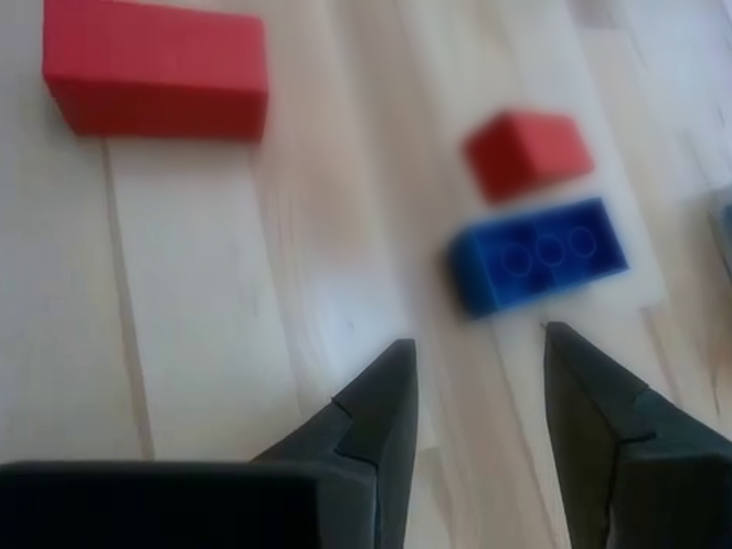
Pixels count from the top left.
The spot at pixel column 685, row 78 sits 26.1 cm from the camera.
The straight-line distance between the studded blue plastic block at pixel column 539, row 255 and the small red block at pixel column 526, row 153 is 4.1 cm.
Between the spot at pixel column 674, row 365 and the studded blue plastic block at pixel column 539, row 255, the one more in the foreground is the studded blue plastic block at pixel column 539, row 255.
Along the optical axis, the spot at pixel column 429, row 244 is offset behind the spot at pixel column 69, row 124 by 2.9 cm.
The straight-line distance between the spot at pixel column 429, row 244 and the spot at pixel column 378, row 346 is 4.5 cm.
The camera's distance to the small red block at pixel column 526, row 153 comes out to 18.7 cm.
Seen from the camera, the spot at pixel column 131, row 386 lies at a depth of 15.3 cm.
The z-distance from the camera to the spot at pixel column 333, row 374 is 16.9 cm.
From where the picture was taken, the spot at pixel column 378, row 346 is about 17.5 cm away.
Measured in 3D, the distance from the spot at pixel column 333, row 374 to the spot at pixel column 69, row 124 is 11.5 cm.
